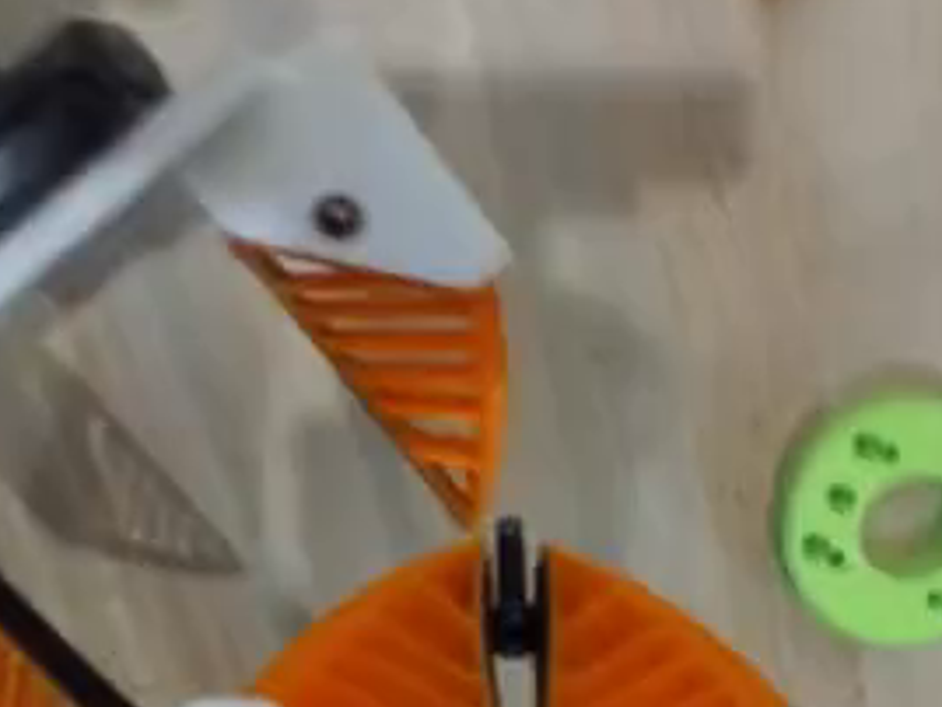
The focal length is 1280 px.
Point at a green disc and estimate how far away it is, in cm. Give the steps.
Location: (894, 586)
Edges: (905, 393), (905, 645)
Span in the image = 645 - 393 = 252 px
True span: about 9.0 cm
Depth = focal length * true span / span in the image = 1280 * 9.0 / 252 = 45.7 cm
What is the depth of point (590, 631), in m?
0.18
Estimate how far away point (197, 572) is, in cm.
44.6
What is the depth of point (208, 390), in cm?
42.6
